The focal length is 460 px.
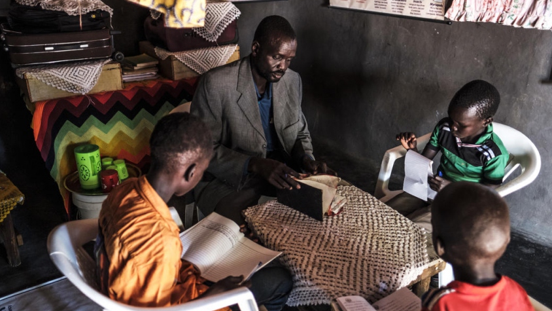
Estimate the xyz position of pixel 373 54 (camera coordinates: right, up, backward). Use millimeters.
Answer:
(824, 856, -3869)

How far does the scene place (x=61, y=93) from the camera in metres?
3.07

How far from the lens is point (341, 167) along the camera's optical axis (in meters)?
4.19

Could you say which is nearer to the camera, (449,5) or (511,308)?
(511,308)

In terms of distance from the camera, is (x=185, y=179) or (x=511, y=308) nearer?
(x=511, y=308)

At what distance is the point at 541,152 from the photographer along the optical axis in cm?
295

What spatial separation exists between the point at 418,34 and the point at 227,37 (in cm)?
149

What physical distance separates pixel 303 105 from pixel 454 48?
1826mm

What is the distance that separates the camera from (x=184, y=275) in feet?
5.41

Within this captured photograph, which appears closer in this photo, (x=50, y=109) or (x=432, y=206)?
(x=432, y=206)

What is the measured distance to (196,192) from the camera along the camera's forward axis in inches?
97.3

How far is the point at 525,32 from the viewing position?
9.26 feet

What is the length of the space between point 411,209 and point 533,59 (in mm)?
1291

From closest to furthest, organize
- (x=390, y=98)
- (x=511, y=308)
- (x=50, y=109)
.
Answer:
(x=511, y=308) < (x=50, y=109) < (x=390, y=98)

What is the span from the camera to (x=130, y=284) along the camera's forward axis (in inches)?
52.5

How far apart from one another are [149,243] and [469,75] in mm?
2664

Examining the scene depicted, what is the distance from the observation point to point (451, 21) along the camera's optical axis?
10.5 feet

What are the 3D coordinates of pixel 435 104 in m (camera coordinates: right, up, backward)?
(1.20, 0.38, -3.47)

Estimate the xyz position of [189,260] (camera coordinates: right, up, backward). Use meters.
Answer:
(-0.33, -0.40, -1.75)

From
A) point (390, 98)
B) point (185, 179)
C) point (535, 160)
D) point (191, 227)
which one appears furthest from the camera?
point (390, 98)

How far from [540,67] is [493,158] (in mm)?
954

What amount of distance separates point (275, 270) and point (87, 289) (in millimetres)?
694

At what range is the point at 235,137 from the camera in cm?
250
